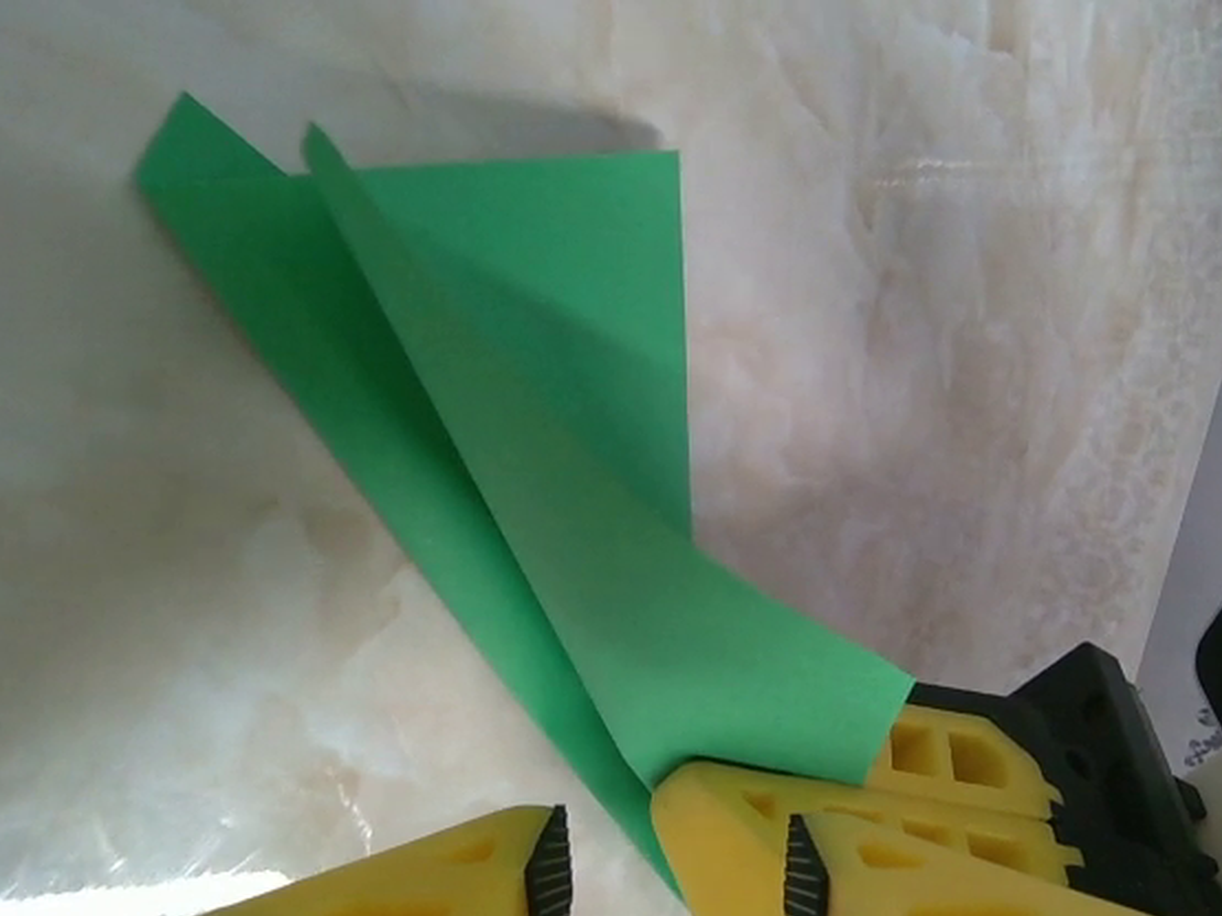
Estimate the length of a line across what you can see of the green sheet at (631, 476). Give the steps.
Physical size ≈ 11.0 cm
Endpoints: (404, 169), (856, 780)
Size in pixels = sqrt((856 - 404)^2 + (780 - 169)^2) = 760 px
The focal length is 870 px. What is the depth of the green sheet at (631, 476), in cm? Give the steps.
Distance = focal length * physical size / size in pixels = 870 * 11.0 / 760 = 12.6 cm
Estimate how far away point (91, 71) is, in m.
0.085
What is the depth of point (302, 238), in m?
0.101
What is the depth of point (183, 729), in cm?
10.6
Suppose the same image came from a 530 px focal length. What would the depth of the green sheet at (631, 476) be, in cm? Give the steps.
Distance = focal length * physical size / size in pixels = 530 * 11.0 / 760 = 7.7 cm
